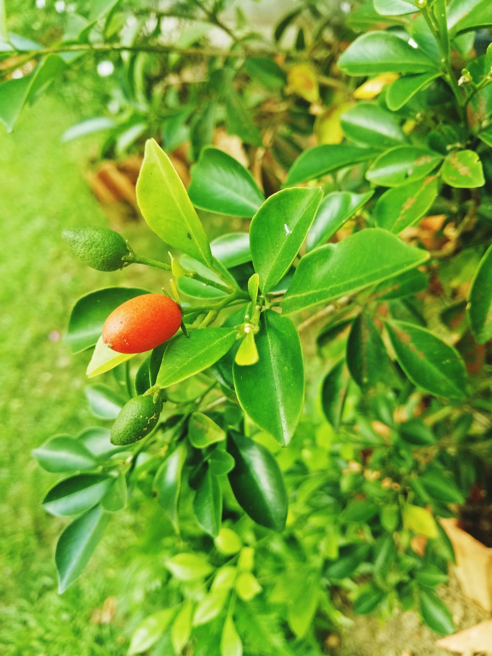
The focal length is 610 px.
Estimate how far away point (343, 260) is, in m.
0.13
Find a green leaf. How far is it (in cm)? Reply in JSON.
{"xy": [349, 267], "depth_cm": 12.5}
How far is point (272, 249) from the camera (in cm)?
14.6
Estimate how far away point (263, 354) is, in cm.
14.1
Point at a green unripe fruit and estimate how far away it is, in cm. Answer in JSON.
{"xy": [98, 246], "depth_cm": 13.1}
